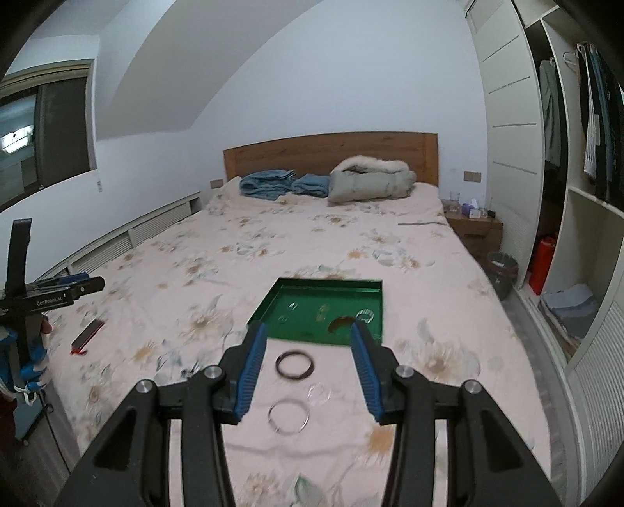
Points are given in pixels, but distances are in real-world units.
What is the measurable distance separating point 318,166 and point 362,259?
1263mm

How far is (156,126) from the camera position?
1.581 m

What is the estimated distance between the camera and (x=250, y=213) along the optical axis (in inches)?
60.65

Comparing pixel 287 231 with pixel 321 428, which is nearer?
pixel 321 428

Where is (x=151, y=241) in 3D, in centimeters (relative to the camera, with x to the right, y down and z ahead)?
(-96.9, -12.7, 124.3)

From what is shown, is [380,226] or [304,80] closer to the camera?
[380,226]

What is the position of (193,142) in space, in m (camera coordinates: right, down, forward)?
(-1.207, -1.249, 2.065)

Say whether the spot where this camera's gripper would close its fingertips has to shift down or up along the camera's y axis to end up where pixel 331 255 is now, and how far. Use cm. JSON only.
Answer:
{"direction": "up", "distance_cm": 6.2}

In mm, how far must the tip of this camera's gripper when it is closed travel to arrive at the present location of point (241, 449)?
317

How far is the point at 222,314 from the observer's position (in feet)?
1.970

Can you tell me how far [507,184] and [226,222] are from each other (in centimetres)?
193.3

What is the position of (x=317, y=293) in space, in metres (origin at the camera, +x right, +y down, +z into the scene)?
(0.023, 0.086, 0.658)

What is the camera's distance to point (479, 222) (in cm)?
131.8

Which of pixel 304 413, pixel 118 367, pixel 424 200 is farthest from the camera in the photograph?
pixel 424 200

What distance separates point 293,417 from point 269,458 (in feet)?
0.282

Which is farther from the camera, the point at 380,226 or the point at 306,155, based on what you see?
the point at 306,155

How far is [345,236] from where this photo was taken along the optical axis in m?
1.009

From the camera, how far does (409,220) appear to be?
1.145 meters

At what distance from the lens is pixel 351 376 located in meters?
0.401

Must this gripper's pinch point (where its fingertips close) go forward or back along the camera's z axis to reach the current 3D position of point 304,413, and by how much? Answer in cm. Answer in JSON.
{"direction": "forward", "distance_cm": 21.4}

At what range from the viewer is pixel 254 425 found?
0.324m

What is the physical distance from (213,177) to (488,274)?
2509 millimetres

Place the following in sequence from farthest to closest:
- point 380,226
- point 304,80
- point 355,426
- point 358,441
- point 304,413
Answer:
1. point 304,80
2. point 380,226
3. point 304,413
4. point 355,426
5. point 358,441

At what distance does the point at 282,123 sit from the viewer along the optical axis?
1.769 m

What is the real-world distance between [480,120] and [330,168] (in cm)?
134.2

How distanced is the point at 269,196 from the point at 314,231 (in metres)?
0.731

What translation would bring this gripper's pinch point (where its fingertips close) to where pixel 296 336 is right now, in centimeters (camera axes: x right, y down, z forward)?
(-2.9, 12.2, 36.6)
